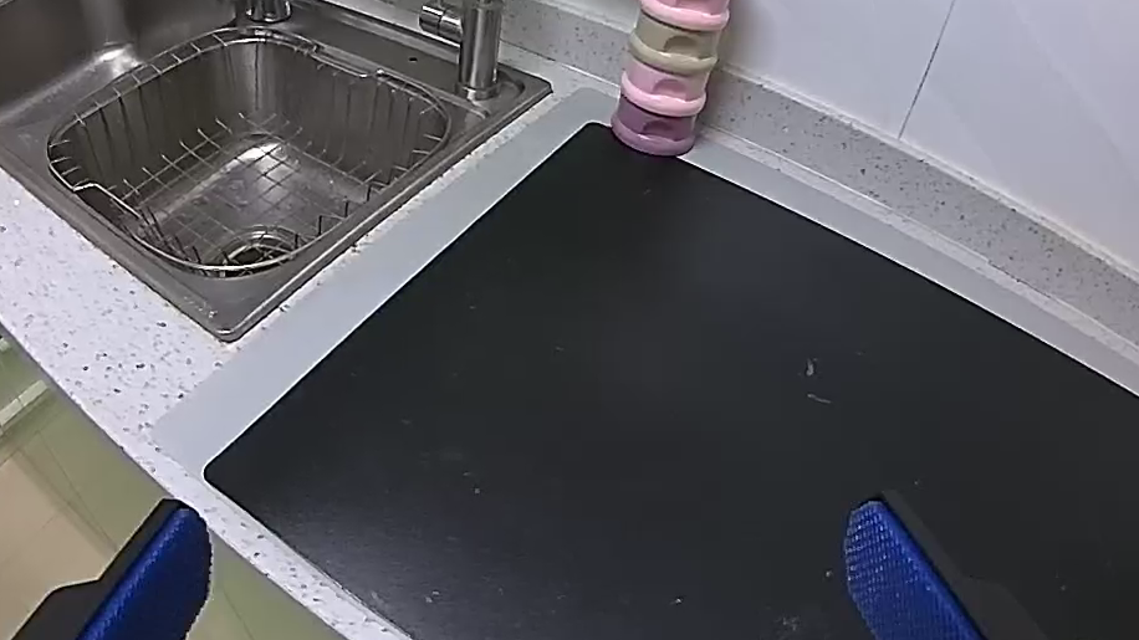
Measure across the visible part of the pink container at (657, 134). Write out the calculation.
Physical span ≈ 7.3 cm
Opposite edges: (612, 117), (693, 142)
Span in pixels = sqrt((693 - 612)^2 + (142 - 117)^2) = 85 px
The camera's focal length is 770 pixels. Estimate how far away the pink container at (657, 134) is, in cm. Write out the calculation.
Distance = focal length * physical span / span in pixels = 770 * 7.3 / 85 = 66.1 cm
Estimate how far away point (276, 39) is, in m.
0.740
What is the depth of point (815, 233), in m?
0.598
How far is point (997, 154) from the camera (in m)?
0.554
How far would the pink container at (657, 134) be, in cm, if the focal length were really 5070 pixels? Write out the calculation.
Distance = focal length * physical span / span in pixels = 5070 * 7.3 / 85 = 435.4 cm
